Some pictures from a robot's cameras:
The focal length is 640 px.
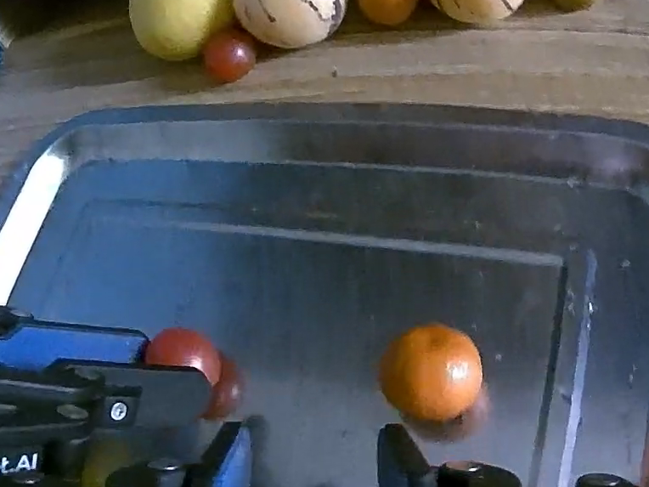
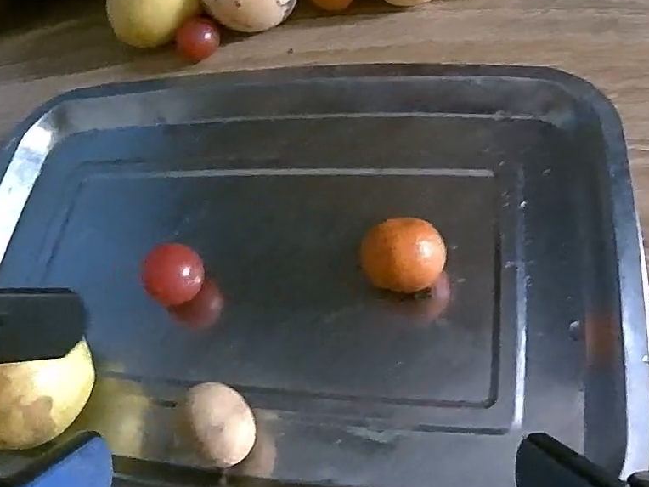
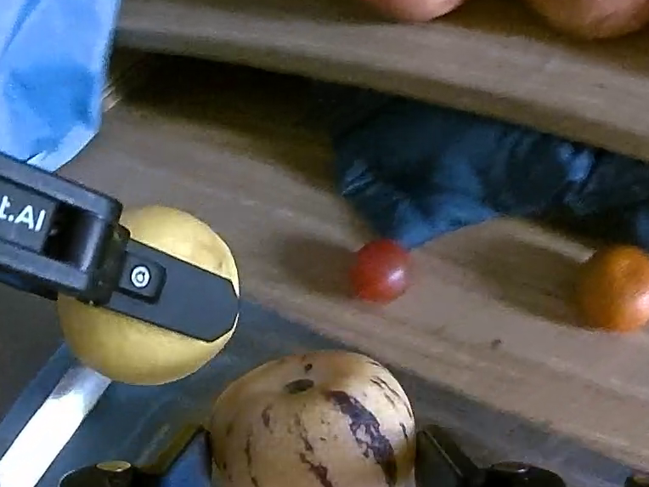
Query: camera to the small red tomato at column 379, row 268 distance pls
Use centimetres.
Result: The depth is 23.7 cm.
